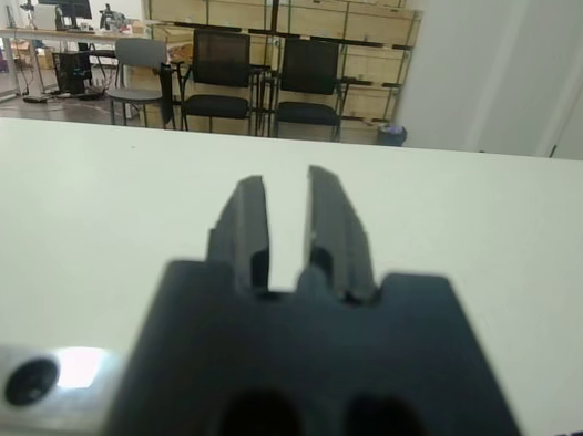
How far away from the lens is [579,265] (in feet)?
1.122

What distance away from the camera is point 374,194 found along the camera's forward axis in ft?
1.445

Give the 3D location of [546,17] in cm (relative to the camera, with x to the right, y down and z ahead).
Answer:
(173.8, -136.9, 216.5)

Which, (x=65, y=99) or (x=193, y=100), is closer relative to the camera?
(x=193, y=100)

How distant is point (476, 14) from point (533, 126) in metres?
0.927

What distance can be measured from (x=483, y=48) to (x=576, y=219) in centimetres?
250.7

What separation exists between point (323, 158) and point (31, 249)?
1.334ft

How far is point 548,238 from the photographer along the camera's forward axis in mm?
383

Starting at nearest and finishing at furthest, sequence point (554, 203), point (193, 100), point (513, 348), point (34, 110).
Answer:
point (513, 348)
point (554, 203)
point (193, 100)
point (34, 110)

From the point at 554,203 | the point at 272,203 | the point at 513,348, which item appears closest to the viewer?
the point at 513,348

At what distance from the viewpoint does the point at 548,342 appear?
24.6cm

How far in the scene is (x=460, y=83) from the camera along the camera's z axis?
2.494 m

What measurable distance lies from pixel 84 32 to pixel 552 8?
3398 mm

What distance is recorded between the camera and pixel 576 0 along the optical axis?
6.793 ft

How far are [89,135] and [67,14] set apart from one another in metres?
3.108

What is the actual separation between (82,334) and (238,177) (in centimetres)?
27.5

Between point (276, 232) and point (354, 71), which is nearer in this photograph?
point (276, 232)

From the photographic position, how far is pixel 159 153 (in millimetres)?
497

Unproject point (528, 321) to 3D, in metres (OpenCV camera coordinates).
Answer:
(0.187, 0.082, 0.263)

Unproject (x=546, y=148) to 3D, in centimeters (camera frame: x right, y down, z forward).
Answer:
(194.2, -52.8, 248.7)

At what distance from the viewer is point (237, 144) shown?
0.568 metres

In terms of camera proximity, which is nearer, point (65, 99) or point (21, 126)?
point (21, 126)

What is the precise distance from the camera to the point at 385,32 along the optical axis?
246.8 cm
